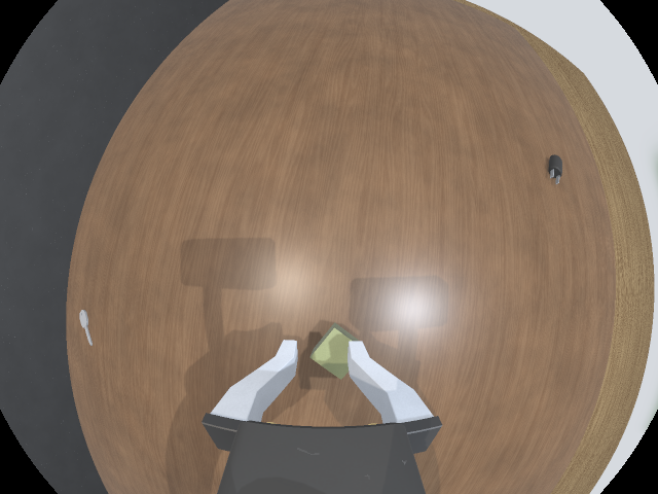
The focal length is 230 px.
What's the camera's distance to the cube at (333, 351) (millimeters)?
143 millimeters
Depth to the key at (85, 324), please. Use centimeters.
17.1 centimeters
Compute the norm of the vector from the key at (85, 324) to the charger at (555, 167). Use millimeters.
667 millimeters
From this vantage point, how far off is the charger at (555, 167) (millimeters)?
179 millimeters
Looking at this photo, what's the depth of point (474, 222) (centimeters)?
18.5 centimeters
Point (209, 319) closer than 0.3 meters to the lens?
Yes
